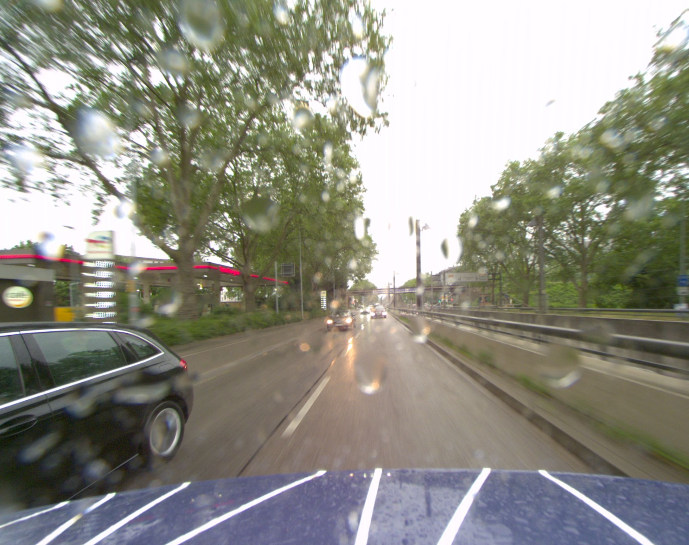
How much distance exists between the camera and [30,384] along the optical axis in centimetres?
245

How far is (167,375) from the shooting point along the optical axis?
12.3 ft

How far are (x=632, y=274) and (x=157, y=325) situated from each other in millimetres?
50155

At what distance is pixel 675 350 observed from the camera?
9.51 meters

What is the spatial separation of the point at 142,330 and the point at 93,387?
12.9 meters

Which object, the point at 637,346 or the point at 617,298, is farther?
the point at 617,298

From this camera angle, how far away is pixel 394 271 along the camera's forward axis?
49.8m

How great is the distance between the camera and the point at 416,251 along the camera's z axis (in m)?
19.8

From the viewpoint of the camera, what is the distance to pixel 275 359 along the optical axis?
1107cm

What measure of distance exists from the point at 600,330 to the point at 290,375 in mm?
14128

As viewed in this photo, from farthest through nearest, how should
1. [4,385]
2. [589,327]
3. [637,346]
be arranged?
[589,327], [637,346], [4,385]

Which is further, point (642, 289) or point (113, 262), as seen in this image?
point (642, 289)

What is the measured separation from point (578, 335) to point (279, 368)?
1489 centimetres

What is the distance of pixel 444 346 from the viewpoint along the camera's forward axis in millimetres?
10224

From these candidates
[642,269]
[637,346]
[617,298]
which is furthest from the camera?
[617,298]

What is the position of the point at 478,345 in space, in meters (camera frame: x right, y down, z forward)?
(3.22, 1.73, 7.18)

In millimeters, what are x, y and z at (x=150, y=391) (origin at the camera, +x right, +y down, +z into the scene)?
(-1921, 1204, 3338)

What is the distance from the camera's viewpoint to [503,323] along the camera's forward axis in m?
24.7

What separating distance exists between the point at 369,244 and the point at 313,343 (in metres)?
33.9

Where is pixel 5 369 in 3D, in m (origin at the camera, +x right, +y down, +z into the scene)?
(-2.24, 0.66, 2.35)

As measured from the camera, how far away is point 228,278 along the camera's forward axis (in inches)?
1511

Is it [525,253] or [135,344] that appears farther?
[525,253]

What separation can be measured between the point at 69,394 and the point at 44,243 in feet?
235
